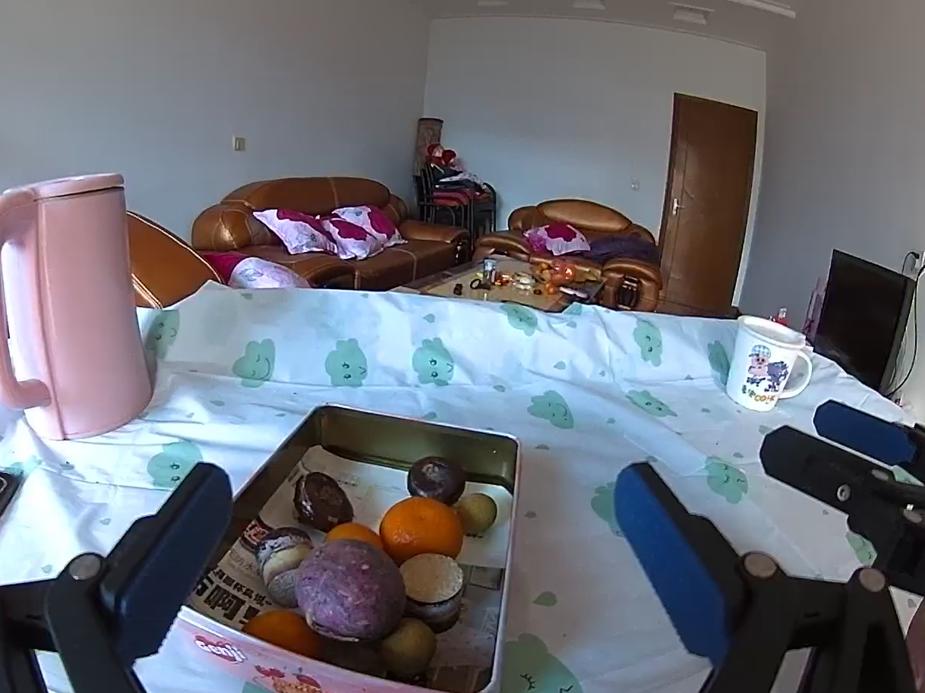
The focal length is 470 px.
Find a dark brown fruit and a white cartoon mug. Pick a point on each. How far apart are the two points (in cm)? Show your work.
Dark brown fruit: at (436, 478), depth: about 29.3 cm
White cartoon mug: at (769, 348), depth: about 43.0 cm
Gap in the image plane: about 40.3 cm
Depth gap = 43.0 - 29.3 = 13.7 cm
Total distance = sqrt(gap in the image plane^2 + depth gap^2) = sqrt(40.3^2 + 13.7^2) = 42.6 cm
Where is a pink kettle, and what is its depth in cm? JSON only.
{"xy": [48, 263], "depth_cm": 26.8}
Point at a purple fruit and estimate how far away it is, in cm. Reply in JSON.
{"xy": [348, 587], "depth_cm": 17.0}
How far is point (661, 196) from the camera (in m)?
3.881
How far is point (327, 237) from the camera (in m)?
2.681
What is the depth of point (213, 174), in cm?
257.7
